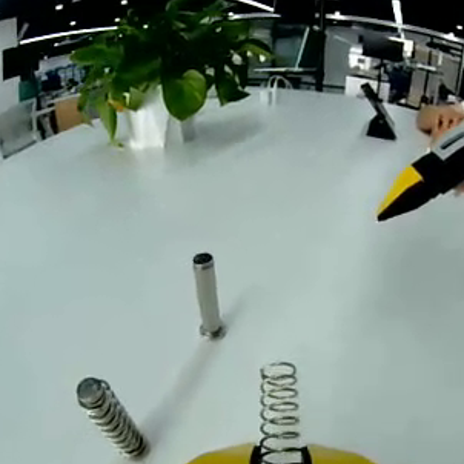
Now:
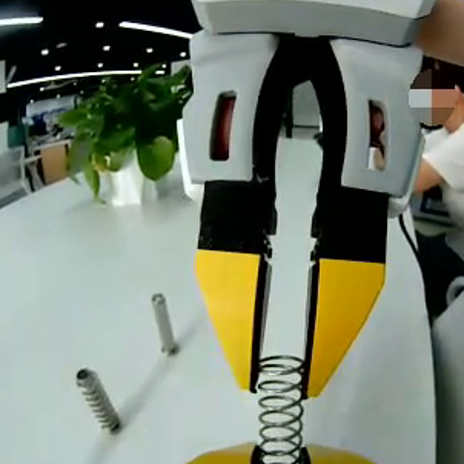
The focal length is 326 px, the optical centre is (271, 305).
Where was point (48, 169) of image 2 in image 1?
[61, 120]
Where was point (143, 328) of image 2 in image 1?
[173, 296]
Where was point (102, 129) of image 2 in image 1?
[121, 62]
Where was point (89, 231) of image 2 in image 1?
[104, 176]
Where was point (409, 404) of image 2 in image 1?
out of view
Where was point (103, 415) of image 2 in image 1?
[123, 438]
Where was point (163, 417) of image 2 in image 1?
[210, 434]
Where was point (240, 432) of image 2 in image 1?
hidden
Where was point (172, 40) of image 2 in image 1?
out of view
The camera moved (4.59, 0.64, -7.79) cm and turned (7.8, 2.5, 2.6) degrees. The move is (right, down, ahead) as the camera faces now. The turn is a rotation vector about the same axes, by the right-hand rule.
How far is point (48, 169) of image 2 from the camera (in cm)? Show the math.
Match in image 1: (61, 120)
Lens distortion: too large to triangulate
Depth by eye ≈ 328.6 cm
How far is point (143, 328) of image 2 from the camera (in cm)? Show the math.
Match in image 1: (173, 296)
Lens distortion: too large to triangulate
Depth by eye ≈ 31.0 cm
